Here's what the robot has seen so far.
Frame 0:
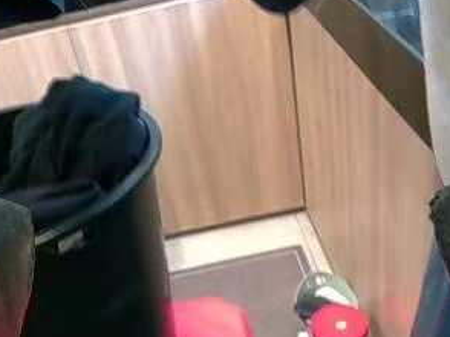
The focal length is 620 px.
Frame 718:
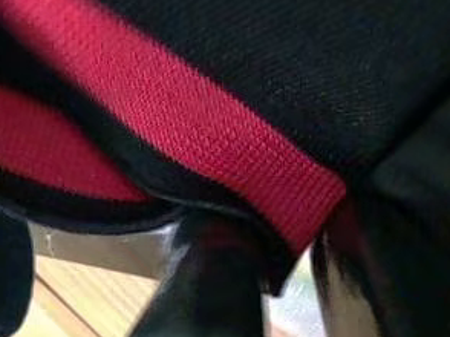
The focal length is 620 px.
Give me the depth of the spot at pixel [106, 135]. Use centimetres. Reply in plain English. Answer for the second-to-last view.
The spot at pixel [106, 135] sits 47.9 cm from the camera.

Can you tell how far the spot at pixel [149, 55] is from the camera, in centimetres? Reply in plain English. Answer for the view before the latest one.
From where the picture was taken, the spot at pixel [149, 55] is about 140.2 cm away.

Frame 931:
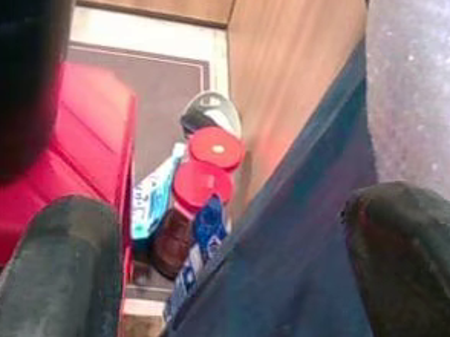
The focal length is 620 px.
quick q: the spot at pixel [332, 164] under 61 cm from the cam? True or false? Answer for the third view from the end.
false

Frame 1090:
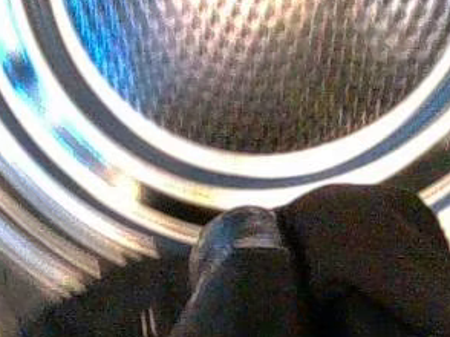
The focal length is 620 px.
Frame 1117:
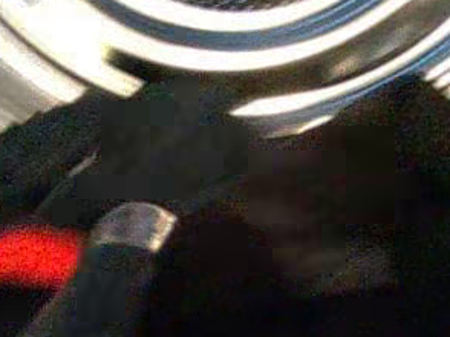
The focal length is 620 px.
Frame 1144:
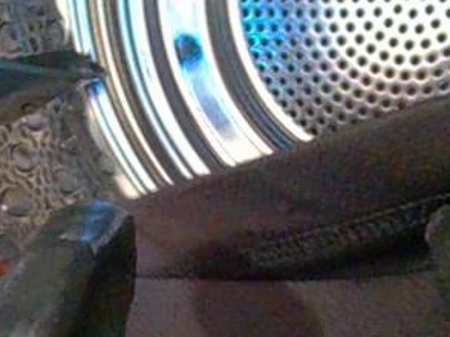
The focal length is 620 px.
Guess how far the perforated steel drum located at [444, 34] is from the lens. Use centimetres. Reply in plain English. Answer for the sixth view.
The perforated steel drum located at [444, 34] sits 53.2 cm from the camera.

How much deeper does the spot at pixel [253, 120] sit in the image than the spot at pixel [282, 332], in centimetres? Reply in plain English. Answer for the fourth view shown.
Seen from the camera, the spot at pixel [253, 120] lies further off than the spot at pixel [282, 332] by about 45.2 cm.

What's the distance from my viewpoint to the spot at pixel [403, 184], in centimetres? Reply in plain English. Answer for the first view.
The distance between the lens and the spot at pixel [403, 184] is 78.8 cm.

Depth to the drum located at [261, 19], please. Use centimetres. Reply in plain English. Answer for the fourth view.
The distance between the camera and the drum located at [261, 19] comes out to 49.1 cm.

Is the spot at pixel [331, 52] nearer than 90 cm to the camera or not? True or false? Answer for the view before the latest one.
true

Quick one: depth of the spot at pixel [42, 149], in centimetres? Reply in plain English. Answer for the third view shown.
The spot at pixel [42, 149] sits 57.8 cm from the camera.

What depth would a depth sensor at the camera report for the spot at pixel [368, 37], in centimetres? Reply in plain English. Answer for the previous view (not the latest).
The distance between the camera and the spot at pixel [368, 37] comes out to 48.6 cm.

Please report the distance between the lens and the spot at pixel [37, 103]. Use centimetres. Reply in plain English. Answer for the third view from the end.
From the lens, the spot at pixel [37, 103] is about 51.3 cm away.

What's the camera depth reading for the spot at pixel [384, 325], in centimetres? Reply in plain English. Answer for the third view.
The spot at pixel [384, 325] is at a depth of 8.7 cm.

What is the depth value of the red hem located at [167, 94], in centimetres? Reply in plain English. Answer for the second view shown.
The red hem located at [167, 94] has a depth from the camera of 7.9 cm.

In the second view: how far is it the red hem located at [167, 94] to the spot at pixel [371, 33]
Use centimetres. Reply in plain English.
Between the red hem located at [167, 94] and the spot at pixel [371, 33], the distance is 2.6 cm.

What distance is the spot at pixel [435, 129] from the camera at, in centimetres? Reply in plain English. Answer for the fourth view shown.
Relative to the camera, the spot at pixel [435, 129] sits at a depth of 48.1 cm.

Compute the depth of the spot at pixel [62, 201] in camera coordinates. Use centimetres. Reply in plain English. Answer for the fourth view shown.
The z-distance from the camera to the spot at pixel [62, 201] is 51.1 cm.

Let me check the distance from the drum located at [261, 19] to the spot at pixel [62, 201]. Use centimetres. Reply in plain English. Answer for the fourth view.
From the drum located at [261, 19] to the spot at pixel [62, 201] it is 21.8 cm.

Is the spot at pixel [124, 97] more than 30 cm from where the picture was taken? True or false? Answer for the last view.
true

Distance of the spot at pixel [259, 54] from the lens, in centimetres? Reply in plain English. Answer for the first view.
The spot at pixel [259, 54] sits 138.2 cm from the camera.

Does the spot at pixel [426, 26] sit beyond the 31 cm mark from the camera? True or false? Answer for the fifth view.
true

